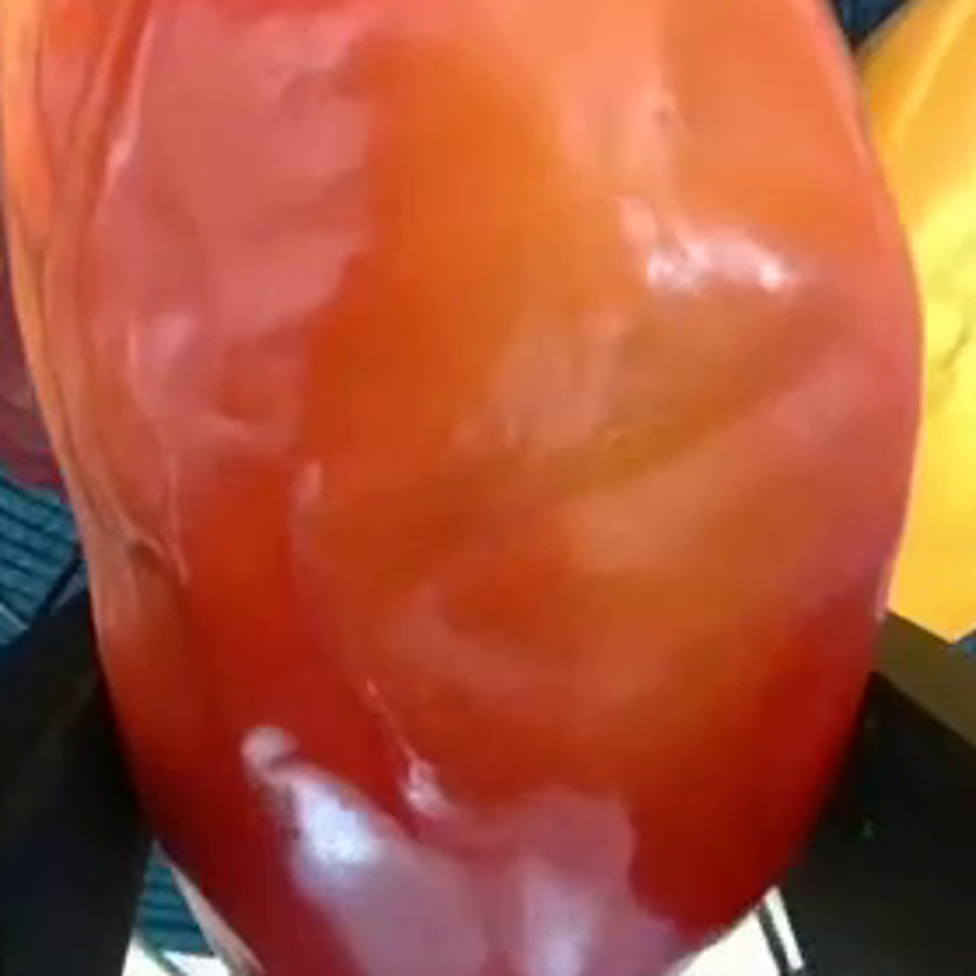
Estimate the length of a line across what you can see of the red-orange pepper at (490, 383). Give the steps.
Real span ≈ 5.2 cm
Edges: (49, 428), (916, 340)
Span in the image = √((916 - 49)² + (428 - 340)²) = 871 px
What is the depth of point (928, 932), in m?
0.07
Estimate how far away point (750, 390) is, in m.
0.06
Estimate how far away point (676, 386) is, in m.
0.06
